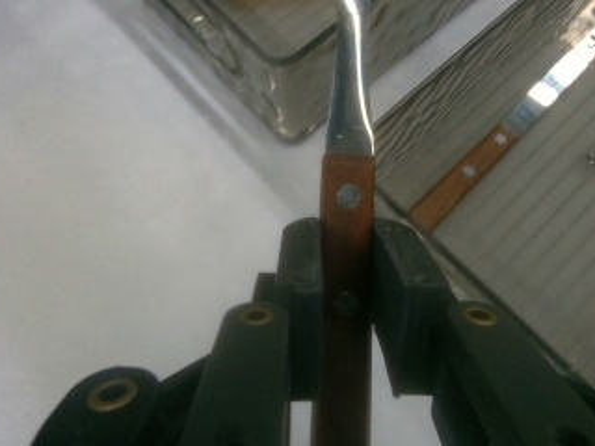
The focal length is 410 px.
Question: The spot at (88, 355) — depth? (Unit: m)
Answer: 0.206

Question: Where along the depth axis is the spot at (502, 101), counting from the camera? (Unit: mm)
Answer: 233

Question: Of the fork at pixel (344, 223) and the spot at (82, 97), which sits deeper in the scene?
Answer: spot at (82, 97)

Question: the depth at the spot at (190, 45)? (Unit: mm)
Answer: 244

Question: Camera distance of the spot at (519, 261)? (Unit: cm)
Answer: 21.0

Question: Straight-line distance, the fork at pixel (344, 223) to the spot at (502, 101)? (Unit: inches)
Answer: 7.8

